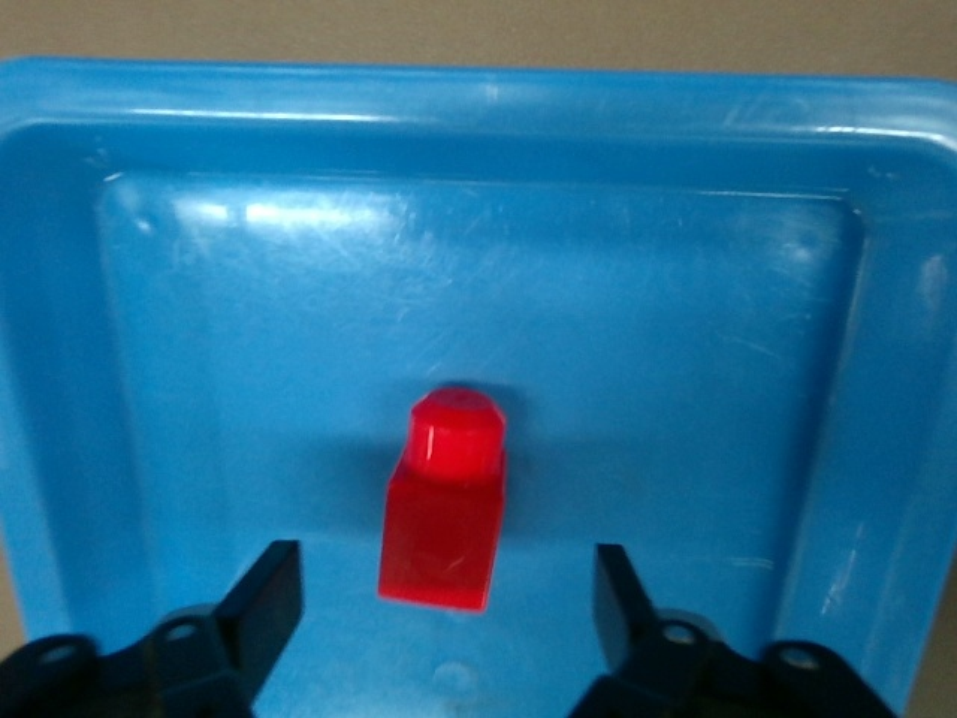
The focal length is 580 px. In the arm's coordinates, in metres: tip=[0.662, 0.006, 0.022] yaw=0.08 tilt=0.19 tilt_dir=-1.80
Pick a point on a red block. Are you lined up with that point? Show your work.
Red block: pixel (444, 516)
Where the gripper would land: (446, 584)
Error right in the picture ≈ 0.001 m
Error up in the picture ≈ 0.025 m
Picture right, in the arm's axes = (cos(yaw), sin(yaw)) = (cos(0.08), sin(0.08)) = (0.997, 0.080)
Picture up, in the arm's axes = (-sin(yaw), cos(yaw)) = (-0.080, 0.997)
Move = error right × picture right + error up × picture up = 0.001 × (0.997, 0.080) + 0.025 × (-0.080, 0.997) = (-0.001, 0.025) m
Target = tip + move = (0.662, 0.006) + (-0.001, 0.025) = (0.661, 0.031) m
Length of the move = √((-0.001)² + 0.025²) = 0.025 m
Lined up (within 0.02 m)? 0.025 ≥ 0.02, so no
